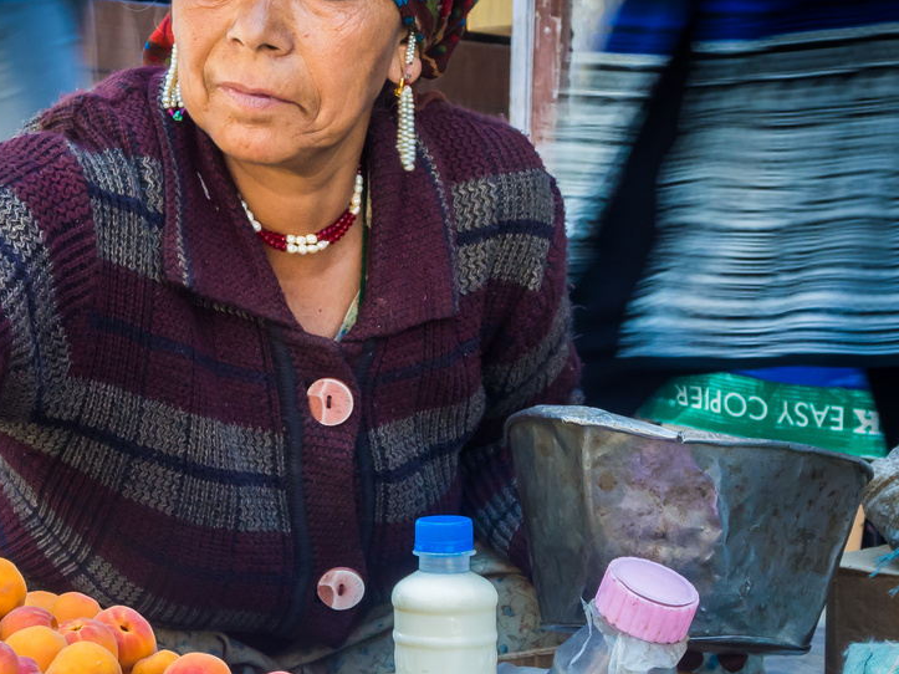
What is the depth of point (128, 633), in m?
1.229
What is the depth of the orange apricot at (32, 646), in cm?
114.8
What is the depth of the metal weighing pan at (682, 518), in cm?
144.8
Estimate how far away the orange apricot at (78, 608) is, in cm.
125.9
